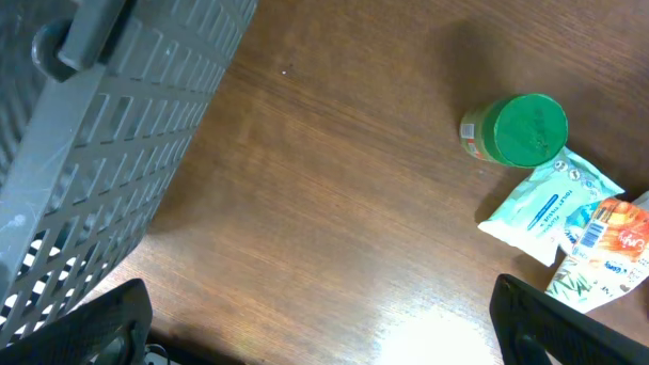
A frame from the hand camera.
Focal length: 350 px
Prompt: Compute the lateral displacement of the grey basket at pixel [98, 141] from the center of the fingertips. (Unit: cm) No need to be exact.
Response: Left 11 cm.

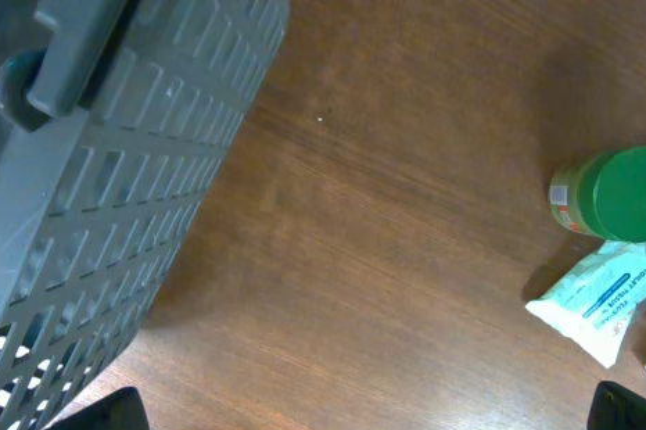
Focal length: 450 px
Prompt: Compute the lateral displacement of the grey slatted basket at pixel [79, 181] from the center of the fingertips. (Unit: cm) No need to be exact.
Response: Left 11 cm.

